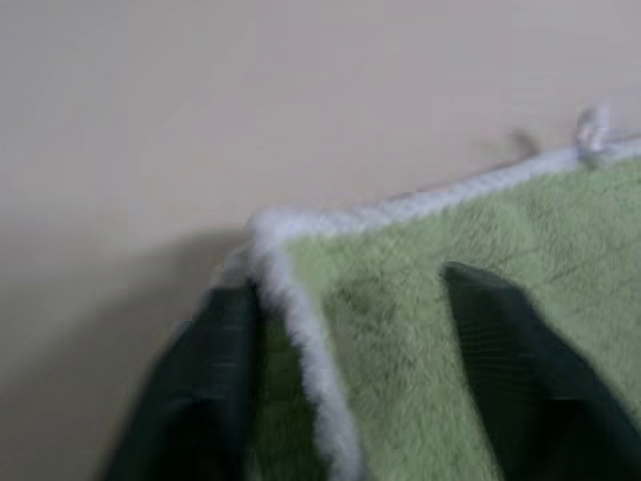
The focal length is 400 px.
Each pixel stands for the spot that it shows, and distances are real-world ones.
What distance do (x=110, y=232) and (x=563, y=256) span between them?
159 mm

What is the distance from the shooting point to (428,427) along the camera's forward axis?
96 millimetres

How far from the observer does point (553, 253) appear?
0.481 ft

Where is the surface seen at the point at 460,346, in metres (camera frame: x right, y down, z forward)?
(0.032, 0.024, 0.090)

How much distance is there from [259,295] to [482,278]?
5.1 cm

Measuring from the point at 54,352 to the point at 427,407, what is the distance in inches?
3.69

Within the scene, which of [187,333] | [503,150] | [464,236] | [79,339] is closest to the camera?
[187,333]

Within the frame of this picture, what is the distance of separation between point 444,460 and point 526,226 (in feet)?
0.307

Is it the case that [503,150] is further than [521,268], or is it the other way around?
[503,150]

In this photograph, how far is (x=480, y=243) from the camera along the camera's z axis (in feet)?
0.433

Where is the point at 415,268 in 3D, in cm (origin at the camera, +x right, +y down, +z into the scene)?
(2.8, 0.8, 11.7)

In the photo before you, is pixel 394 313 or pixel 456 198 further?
pixel 456 198

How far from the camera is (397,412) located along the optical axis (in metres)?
0.096

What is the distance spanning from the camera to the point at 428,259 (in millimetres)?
120

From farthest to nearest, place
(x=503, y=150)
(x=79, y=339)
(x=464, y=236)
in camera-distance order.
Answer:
(x=503, y=150)
(x=464, y=236)
(x=79, y=339)

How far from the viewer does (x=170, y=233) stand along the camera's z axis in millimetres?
118

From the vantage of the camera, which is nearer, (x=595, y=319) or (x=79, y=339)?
(x=79, y=339)

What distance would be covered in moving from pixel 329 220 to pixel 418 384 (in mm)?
50

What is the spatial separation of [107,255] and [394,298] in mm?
83

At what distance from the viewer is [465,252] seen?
127 mm

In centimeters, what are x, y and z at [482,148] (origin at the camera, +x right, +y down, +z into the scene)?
(7.6, -4.3, 18.2)

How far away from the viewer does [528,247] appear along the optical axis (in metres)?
0.143

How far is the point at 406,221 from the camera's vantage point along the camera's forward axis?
0.406 ft
